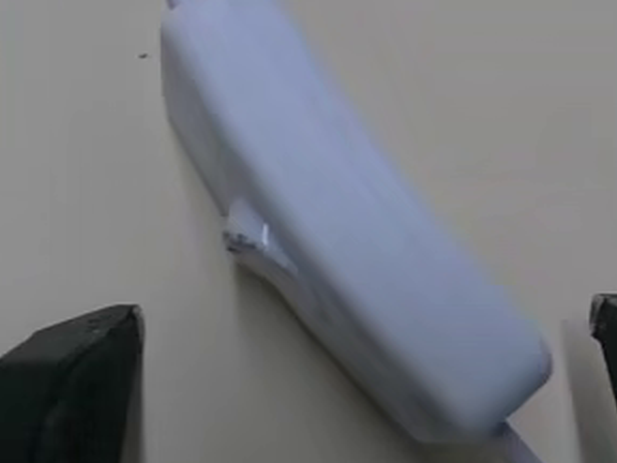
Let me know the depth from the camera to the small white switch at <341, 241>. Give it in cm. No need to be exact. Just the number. 9
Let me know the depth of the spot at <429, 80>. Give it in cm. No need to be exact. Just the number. 13
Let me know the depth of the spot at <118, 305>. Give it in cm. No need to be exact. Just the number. 11
